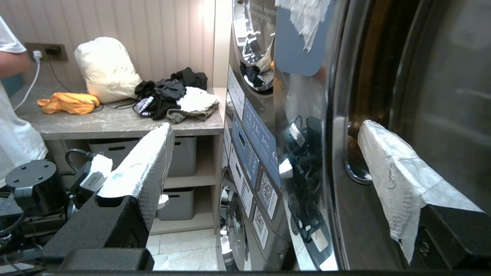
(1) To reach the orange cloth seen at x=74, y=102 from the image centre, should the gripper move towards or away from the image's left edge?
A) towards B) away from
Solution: A
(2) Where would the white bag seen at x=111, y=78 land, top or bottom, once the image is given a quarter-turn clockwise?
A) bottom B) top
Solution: B
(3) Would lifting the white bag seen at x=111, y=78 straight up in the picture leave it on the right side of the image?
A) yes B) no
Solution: B
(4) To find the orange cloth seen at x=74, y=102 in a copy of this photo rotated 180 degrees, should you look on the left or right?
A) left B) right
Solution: B
